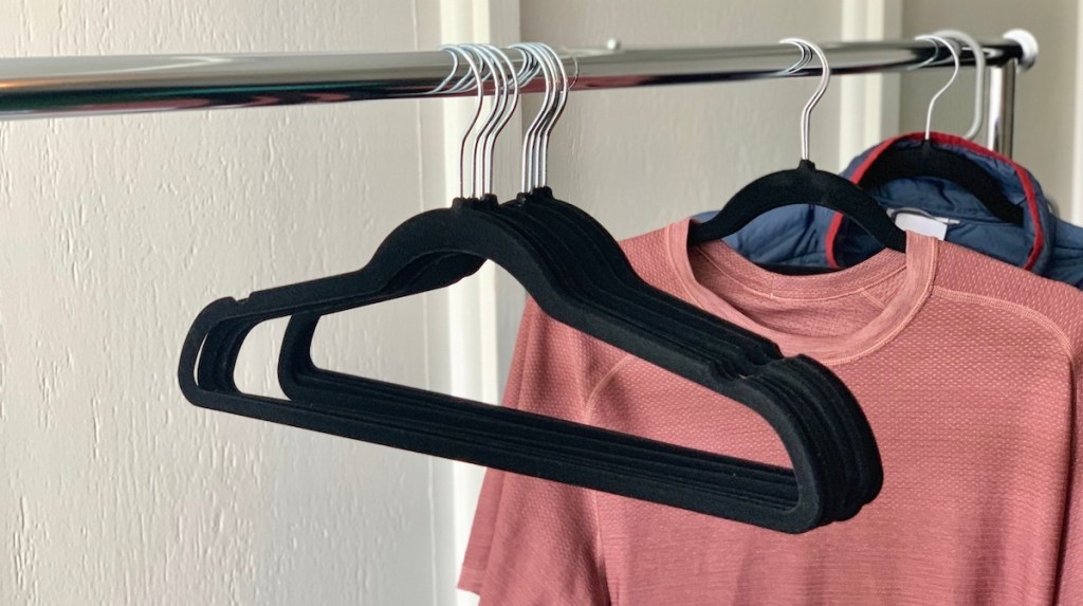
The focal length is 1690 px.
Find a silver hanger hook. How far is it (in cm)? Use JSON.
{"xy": [490, 120], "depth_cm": 98.2}
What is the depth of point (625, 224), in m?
1.66
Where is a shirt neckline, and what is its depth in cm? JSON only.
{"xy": [812, 290], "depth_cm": 125.4}
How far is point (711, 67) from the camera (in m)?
1.21
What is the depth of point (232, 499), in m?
1.32
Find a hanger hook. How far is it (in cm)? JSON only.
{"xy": [476, 113], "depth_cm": 98.2}
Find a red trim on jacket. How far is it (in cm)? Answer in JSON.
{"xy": [956, 143], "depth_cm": 144.3}
